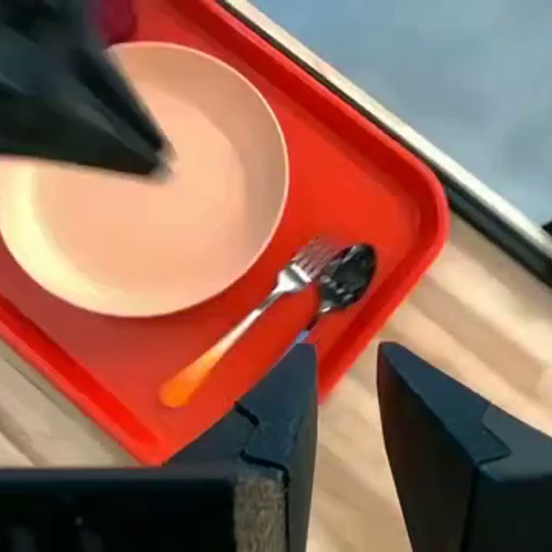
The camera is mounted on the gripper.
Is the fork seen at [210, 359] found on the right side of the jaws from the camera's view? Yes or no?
No

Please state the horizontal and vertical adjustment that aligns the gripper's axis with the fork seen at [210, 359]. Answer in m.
0.093 m left and 0.162 m down

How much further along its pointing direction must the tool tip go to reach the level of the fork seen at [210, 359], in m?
0.283 m

